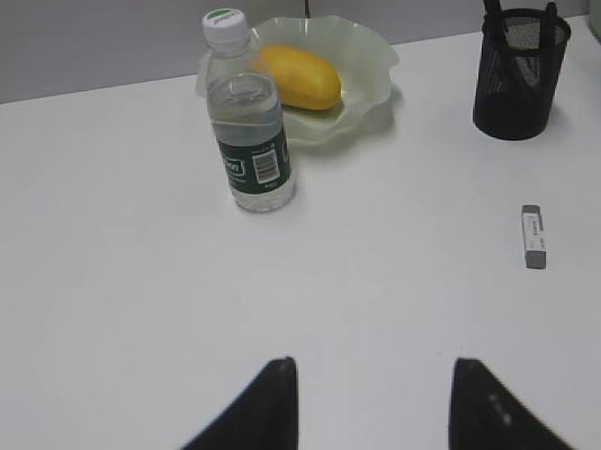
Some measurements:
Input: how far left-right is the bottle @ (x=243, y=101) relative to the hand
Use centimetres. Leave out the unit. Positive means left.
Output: 9
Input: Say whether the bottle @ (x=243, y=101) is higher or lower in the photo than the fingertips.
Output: higher
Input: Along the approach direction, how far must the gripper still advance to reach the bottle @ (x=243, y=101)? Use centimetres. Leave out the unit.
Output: 33
